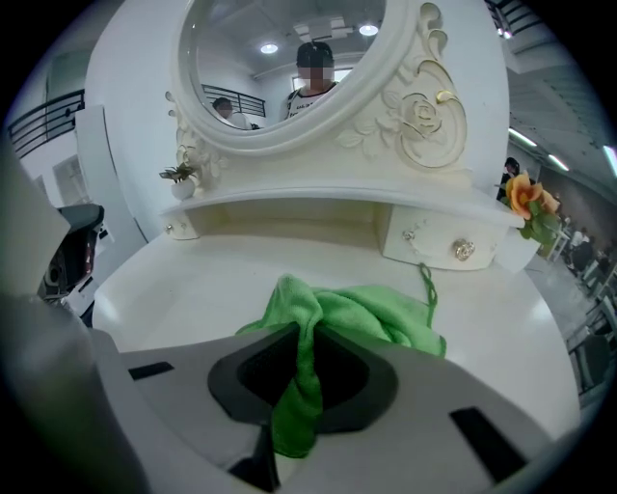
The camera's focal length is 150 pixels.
**Using depth, how far is the tabletop at x=192, y=288 from the cloth at x=362, y=314 (centimeters)? Roughly is fine.**
approx. 22 cm

**From this vantage point, how far off is the tabletop at x=192, y=288 (centimeters)? Roughly is fine.**
approx. 17 cm

**Which lies at a shorter distance from the camera: point x=340, y=158 or the cloth at x=362, y=314?**
the cloth at x=362, y=314

**From the camera, how far is point x=306, y=268 (centimeters)? Roughly is fine.**
approx. 18 cm

**Give me the depth of point x=237, y=268. [centimeters] Roughly is fine.**
approx. 20 cm

